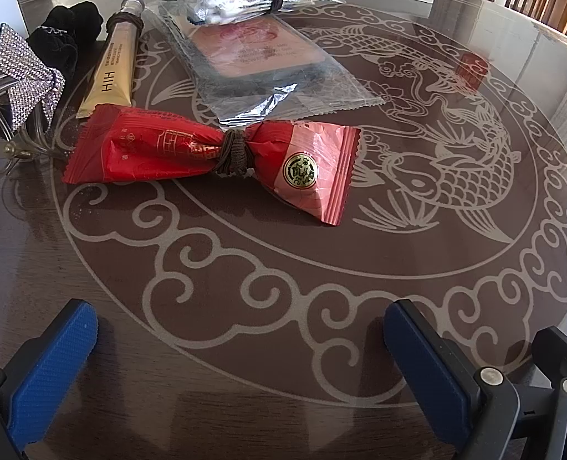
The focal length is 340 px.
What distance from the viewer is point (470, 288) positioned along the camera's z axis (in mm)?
130

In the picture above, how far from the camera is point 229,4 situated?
18.4 centimetres

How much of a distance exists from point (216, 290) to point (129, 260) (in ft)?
0.118

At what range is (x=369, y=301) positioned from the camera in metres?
0.123

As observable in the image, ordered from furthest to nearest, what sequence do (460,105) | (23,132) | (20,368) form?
(460,105) → (23,132) → (20,368)

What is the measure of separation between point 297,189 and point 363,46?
0.551 ft

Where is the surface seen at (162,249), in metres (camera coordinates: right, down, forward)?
(-0.046, 0.008, 0.125)

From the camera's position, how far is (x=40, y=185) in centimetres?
13.4

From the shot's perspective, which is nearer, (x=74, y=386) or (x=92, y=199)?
(x=74, y=386)

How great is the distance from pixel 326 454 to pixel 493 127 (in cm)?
21.6

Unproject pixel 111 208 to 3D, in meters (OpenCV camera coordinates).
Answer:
(-0.073, -0.008, 0.132)

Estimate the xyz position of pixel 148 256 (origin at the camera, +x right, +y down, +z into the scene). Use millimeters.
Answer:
(-51, 11, 123)

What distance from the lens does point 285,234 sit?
135mm

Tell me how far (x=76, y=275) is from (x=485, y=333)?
166mm

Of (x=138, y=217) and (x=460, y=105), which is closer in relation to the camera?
(x=138, y=217)

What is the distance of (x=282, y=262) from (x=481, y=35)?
370 millimetres

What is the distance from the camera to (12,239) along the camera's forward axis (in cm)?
11.8

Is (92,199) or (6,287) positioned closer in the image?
(6,287)

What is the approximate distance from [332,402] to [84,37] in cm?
26.1

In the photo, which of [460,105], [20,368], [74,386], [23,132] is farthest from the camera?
[460,105]

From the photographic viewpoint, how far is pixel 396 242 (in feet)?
0.454

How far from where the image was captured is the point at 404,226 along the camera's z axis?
5.65 inches

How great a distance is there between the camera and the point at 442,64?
23.4cm
